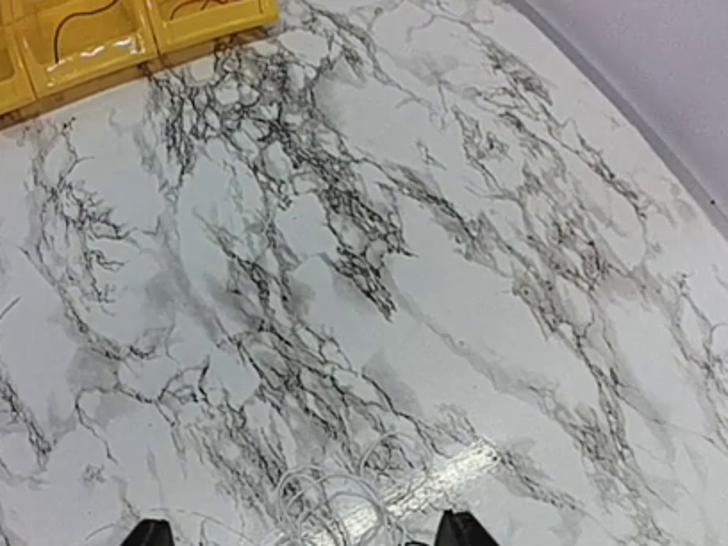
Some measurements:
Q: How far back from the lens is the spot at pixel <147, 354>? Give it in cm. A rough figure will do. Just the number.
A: 42
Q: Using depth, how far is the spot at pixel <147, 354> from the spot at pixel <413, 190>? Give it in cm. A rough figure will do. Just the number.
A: 25
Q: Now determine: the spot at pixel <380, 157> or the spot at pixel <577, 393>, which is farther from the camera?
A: spot at pixel <380, 157>
